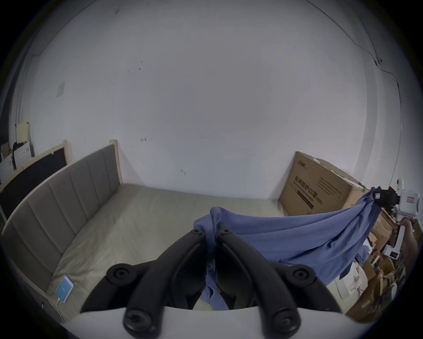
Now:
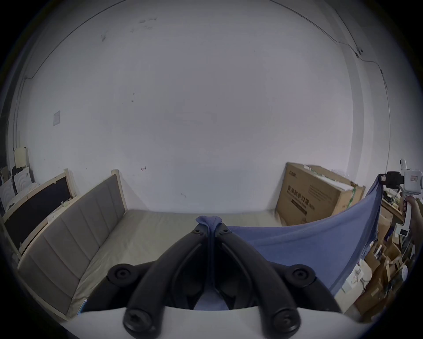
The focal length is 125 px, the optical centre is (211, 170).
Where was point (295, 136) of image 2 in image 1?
[307, 125]
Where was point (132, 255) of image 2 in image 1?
[120, 232]
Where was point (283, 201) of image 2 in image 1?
[288, 192]
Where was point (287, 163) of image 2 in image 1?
[296, 152]
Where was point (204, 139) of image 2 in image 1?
[212, 113]
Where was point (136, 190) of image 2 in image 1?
[134, 163]
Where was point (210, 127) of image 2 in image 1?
[219, 101]
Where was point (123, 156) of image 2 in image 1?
[124, 126]
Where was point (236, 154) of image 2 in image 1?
[245, 133]
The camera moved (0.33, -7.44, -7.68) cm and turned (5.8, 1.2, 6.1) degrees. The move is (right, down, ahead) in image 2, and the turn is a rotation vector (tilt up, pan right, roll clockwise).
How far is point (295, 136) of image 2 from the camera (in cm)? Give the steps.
Match in image 1: (307, 125)
Lens distortion: too large to triangulate
Depth by eye ~ 96.3 cm
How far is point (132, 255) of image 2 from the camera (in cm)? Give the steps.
Match in image 1: (120, 232)
Lens distortion: too large to triangulate
Depth by eye ~ 54.9 cm
